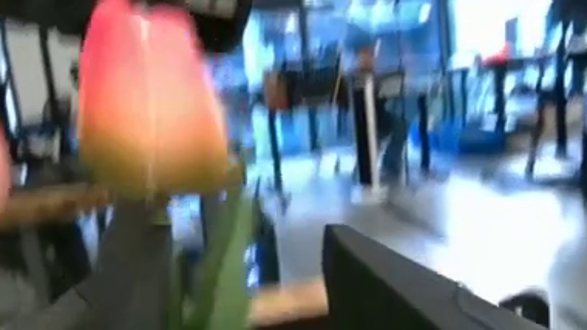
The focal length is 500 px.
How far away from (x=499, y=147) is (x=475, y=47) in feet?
2.929

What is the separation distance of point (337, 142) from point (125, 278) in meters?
4.268

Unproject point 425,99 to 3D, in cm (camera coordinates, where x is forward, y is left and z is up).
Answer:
(452.2, -111.0, 56.4)

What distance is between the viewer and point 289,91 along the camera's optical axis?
4.129 m

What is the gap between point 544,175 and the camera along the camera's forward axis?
3865mm

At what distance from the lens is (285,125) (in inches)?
166.00

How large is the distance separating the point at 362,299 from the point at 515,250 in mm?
2967

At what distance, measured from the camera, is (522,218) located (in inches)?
126.82

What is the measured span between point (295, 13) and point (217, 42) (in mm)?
4095

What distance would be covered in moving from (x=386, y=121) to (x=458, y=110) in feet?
2.242

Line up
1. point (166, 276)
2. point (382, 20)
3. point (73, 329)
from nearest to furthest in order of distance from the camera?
point (73, 329), point (166, 276), point (382, 20)

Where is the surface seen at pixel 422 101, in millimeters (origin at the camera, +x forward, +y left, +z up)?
(4526, -1086, 552)

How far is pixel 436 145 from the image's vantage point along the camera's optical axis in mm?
4594

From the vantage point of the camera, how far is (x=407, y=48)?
4.444 m

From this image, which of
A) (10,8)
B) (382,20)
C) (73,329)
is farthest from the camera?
(382,20)

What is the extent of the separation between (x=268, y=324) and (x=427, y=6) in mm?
4306

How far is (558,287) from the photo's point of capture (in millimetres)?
2402

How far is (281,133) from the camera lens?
13.837 feet

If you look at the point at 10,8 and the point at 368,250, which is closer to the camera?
the point at 368,250

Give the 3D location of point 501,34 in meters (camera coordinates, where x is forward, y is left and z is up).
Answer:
(4.582, -1.745, 1.115)

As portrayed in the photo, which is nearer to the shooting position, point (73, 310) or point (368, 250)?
point (73, 310)

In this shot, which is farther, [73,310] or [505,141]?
[505,141]

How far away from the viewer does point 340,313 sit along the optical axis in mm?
98
